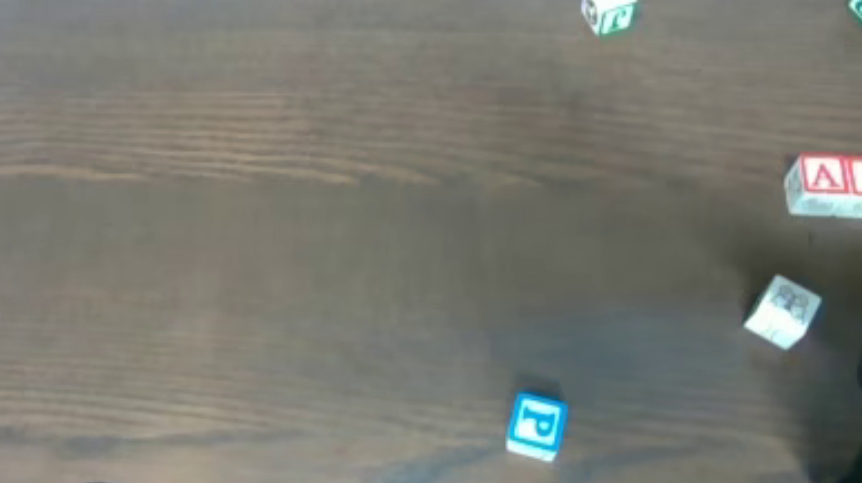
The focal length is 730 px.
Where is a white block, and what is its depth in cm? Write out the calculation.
Position in the image: (840, 185)
Opposite edges: (840, 154), (840, 217)
Size in the image = 217 - 154 = 63 px
Real size: about 4.2 cm
Distance = focal length * real size / size in the image = 730 * 4.2 / 63 = 48.7 cm
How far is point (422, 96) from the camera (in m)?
0.555
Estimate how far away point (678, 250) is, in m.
0.491
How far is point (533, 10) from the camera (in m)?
0.585
